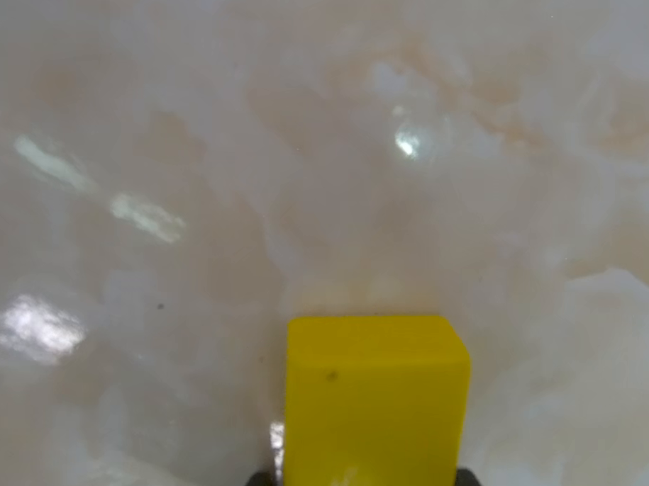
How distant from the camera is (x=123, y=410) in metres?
0.090

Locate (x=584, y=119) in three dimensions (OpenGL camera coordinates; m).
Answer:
(0.046, 0.021, -0.080)

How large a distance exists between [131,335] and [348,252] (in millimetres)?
40

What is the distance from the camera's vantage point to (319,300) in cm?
8.7

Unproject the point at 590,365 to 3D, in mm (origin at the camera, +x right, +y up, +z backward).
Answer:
(56, -24, -97)

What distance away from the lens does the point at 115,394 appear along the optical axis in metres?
0.089

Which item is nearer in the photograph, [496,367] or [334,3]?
[334,3]

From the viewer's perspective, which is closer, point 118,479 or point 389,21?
point 389,21

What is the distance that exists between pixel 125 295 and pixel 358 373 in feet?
0.134

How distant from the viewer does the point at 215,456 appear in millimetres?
95

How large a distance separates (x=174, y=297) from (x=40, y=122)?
0.032 meters

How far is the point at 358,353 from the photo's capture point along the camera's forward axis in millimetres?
77

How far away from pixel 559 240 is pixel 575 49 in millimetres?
32

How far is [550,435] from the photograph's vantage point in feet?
0.332

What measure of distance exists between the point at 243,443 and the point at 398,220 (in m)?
0.050

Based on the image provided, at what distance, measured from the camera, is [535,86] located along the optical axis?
0.256 feet

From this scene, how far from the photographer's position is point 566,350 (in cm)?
9.5

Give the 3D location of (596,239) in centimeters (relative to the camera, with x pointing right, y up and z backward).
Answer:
(5.3, 0.1, -8.8)

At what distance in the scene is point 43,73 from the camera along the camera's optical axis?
7.2cm

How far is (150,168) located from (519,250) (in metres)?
0.066

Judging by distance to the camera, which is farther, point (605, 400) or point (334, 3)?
point (605, 400)
